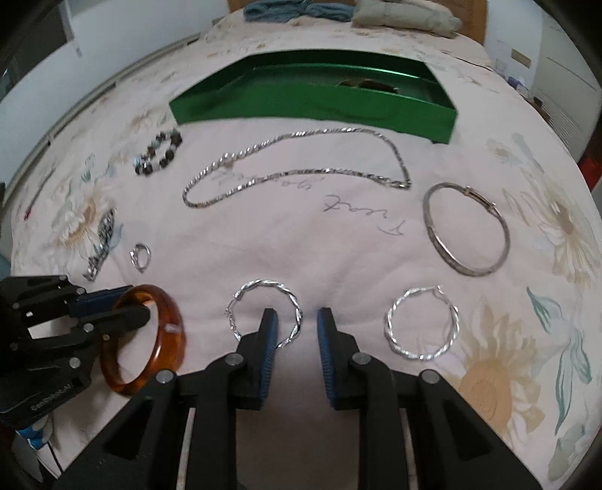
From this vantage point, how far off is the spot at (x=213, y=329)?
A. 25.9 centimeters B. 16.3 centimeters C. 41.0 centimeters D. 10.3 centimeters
D
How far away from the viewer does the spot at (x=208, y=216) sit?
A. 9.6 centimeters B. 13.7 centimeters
B
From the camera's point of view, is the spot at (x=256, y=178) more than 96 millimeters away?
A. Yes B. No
A
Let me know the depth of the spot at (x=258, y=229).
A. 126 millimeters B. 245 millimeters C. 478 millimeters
A
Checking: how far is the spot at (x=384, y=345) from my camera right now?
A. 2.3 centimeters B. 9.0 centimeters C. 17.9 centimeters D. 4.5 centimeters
B
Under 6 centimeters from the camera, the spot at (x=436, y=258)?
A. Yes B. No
B
